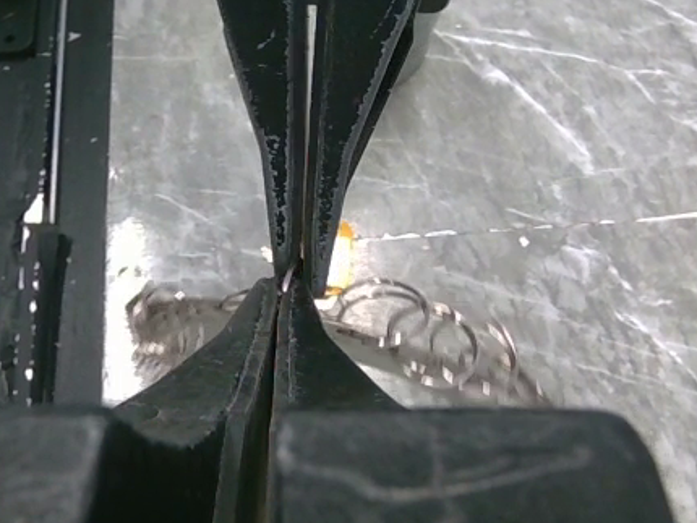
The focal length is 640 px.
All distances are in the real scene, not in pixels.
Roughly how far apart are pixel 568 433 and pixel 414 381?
33.9 cm

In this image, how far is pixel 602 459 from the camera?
34mm

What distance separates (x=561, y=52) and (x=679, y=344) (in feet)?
0.685

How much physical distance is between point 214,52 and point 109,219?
5.39 inches

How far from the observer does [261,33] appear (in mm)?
116

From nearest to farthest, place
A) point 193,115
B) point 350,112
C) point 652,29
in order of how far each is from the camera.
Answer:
point 350,112
point 193,115
point 652,29

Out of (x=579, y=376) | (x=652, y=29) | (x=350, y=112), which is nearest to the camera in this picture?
(x=350, y=112)

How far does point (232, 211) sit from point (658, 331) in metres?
0.264

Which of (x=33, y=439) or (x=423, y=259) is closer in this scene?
(x=33, y=439)

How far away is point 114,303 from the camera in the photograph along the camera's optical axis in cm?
36.3

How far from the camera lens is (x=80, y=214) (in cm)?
38.0

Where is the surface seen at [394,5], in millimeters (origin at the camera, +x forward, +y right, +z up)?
(114, 8, 47)

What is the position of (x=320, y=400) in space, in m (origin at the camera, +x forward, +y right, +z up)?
(0.081, -0.004, -0.017)

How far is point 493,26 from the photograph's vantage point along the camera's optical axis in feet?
1.480

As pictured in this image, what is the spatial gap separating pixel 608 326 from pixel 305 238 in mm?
296

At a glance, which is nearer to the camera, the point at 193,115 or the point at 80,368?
the point at 80,368

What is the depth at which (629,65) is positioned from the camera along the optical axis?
451mm

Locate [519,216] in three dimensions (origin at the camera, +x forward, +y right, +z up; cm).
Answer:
(40.6, 10.6, 2.9)

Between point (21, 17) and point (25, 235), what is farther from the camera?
point (21, 17)

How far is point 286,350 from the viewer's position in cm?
9.9

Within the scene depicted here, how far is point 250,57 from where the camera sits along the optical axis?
0.119 meters

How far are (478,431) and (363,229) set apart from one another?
36.0cm

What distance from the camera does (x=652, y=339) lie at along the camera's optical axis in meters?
0.389
